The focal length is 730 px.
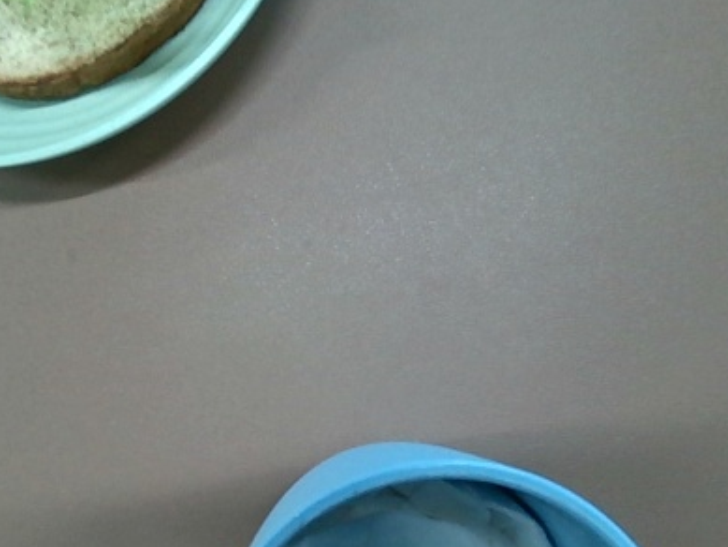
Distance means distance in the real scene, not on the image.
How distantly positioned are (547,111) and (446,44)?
0.121 ft

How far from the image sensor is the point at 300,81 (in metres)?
0.232

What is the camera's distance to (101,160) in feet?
0.752

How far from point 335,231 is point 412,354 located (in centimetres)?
4.4

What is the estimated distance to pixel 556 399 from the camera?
8.61 inches

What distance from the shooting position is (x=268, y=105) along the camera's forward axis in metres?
0.231

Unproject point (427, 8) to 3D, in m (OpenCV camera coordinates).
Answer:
(0.019, -0.081, 0.234)

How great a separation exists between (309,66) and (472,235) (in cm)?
7.3

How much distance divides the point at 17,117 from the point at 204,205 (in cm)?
6.6

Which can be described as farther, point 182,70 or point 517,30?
point 517,30

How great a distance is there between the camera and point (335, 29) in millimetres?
233

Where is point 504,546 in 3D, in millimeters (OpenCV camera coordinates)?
(31, 61, 161)

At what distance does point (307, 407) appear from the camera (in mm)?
219

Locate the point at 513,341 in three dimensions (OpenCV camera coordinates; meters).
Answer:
(0.044, 0.021, 0.221)

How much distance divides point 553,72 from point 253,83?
9.1 centimetres

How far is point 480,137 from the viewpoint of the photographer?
22.9 cm

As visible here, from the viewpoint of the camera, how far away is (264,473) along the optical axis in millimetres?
217

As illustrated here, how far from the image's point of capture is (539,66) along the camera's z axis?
0.231 meters

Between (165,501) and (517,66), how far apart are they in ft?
0.563

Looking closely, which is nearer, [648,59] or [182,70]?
[182,70]
